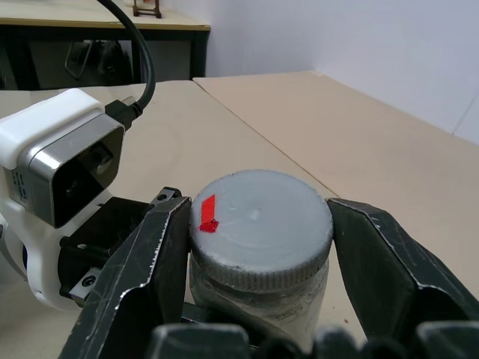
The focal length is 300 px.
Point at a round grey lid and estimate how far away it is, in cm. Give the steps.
Position in the image: (262, 224)
Endpoints: (191, 231), (331, 231)
Apparent size = 331 - 191 = 140 px
True size ≈ 4.3 cm
Depth = focal length · true size / apparent size = 300 · 4.3 / 140 = 9.2 cm
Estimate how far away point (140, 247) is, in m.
0.067
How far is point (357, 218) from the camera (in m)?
0.081
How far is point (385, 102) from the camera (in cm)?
69.9
